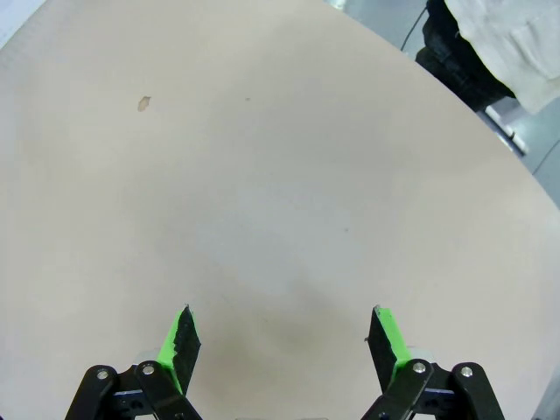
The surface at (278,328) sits 241 mm from the camera.
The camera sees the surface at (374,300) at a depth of 256 mm.
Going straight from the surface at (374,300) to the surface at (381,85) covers 213 mm.
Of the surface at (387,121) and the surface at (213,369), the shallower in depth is the surface at (213,369).
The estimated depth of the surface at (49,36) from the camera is 255 mm.
